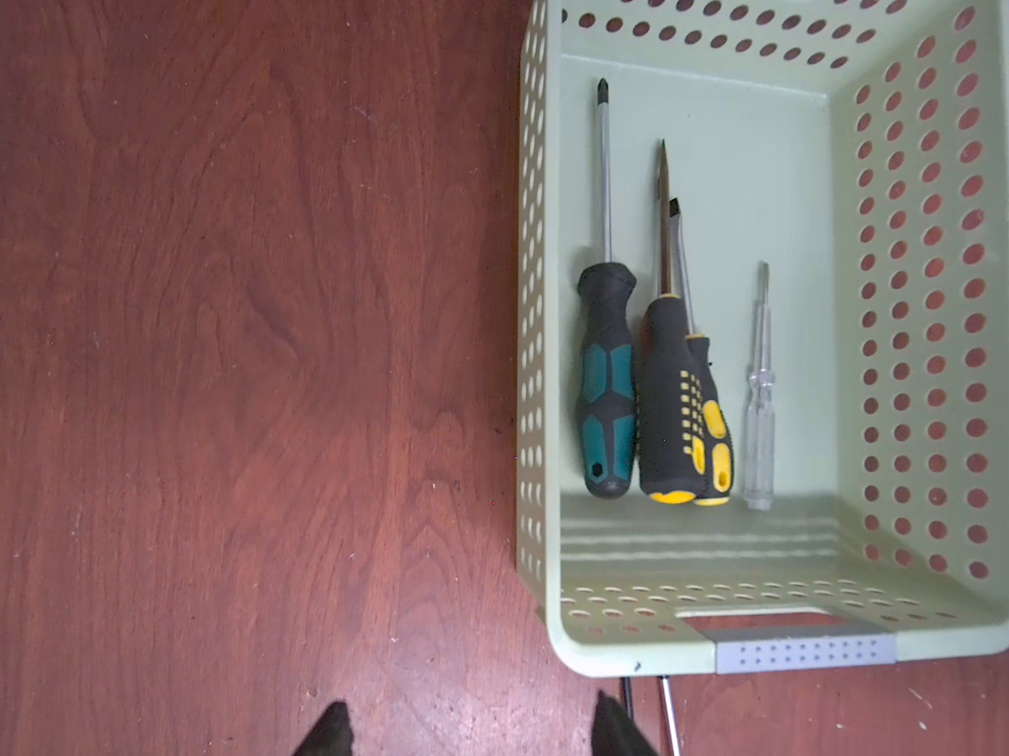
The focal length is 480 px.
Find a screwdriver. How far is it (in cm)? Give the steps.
Location: (609, 281)
Edges: (606, 81), (606, 498)
Apparent span = 498 - 81 = 417 px
Actual span ≈ 21.2 cm
Depth = focal length × actual span / apparent span = 480 × 21.2 / 417 = 24.4 cm
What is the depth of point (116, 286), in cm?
23.1
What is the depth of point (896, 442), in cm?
25.3
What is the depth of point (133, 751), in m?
0.223
